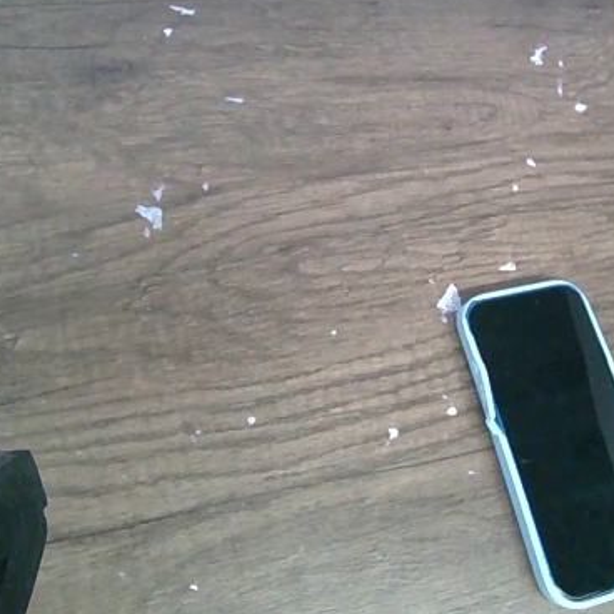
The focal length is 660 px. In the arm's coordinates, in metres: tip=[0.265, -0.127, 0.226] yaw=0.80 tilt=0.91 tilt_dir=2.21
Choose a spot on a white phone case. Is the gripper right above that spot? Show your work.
White phone case: at (514, 486)
Where the gripper would land: (246, 541)
Offset right in the picture ≈ 0.126 m
Offset up in the picture ≈ 0.024 m
Picture right, in the arm's axes = (cos(yaw), sin(yaw)) = (cos(0.80), sin(0.80)) = (0.697, 0.717)
Picture up, in the arm's axes = (-sin(yaw), cos(yaw)) = (-0.717, 0.697)
Move = offset right * picture right + offset up * picture up = 0.126 * (0.697, 0.717) + 0.024 * (-0.717, 0.697) = (0.071, 0.107) m
New position = tip + move = (0.265, -0.127) + (0.071, 0.107) = (0.336, -0.020) m
Distance to move = sqrt(0.071^2 + 0.107^2) = 0.128 m
Lined up (within 0.02 m)? 0.128 >= 0.02, so no
